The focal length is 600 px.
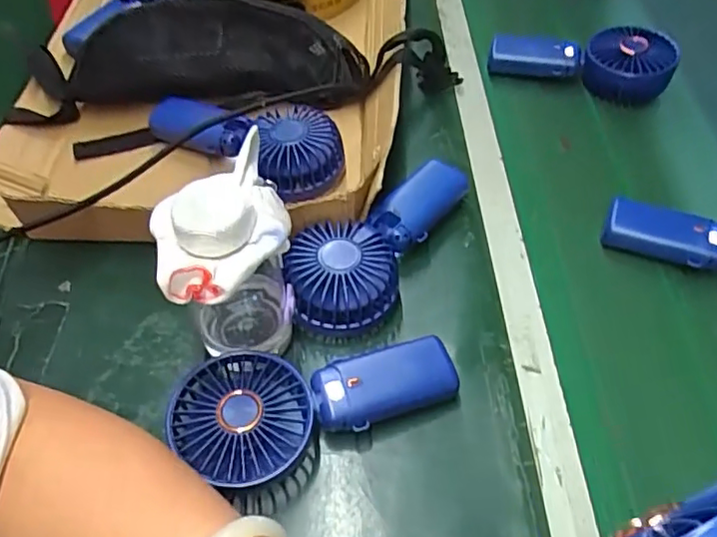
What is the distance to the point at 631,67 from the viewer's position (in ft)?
1.951

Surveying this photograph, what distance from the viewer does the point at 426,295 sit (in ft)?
1.516

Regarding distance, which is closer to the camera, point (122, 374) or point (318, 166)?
point (122, 374)

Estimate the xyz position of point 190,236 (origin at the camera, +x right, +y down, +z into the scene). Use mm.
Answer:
(-90, -17, 320)

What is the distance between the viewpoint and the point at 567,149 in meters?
0.600

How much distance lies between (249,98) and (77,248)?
20.8 cm

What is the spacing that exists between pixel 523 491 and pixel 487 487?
2.3 cm

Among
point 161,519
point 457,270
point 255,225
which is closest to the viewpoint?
point 161,519

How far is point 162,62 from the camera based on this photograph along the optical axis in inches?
21.18

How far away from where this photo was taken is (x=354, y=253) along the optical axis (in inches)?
16.88

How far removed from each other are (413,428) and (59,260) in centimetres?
31.7

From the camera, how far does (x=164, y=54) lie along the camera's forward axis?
1.769 feet

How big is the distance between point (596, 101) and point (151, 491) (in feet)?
1.825

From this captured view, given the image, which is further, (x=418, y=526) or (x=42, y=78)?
(x=42, y=78)

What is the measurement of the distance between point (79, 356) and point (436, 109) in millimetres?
397

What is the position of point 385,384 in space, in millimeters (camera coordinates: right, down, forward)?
(18, 75, 384)

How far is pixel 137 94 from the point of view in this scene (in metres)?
0.574

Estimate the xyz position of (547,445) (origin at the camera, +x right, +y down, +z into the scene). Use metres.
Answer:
(0.127, 0.119, 0.399)

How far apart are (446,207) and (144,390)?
0.274m

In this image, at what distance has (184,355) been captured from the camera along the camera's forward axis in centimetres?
43.2

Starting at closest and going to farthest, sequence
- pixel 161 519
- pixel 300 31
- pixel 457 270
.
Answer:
1. pixel 161 519
2. pixel 457 270
3. pixel 300 31

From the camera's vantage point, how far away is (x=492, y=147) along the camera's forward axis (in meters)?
0.567

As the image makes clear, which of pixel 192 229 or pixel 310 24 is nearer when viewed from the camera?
pixel 192 229
